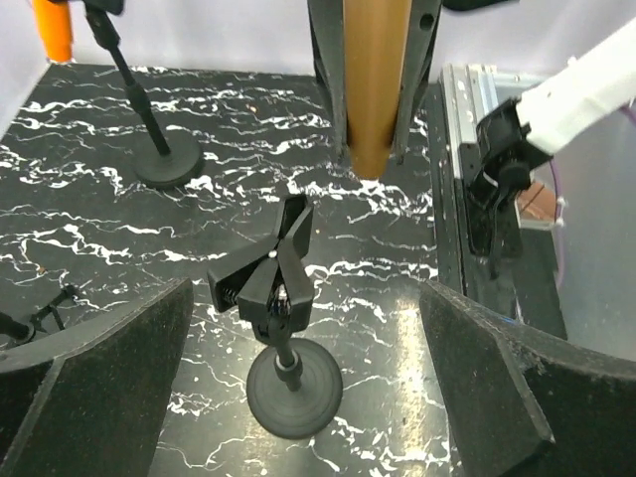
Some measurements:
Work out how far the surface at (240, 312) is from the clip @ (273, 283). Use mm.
20 millimetres

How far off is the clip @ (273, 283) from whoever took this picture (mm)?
179 millimetres

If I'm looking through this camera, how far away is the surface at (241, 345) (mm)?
471 millimetres

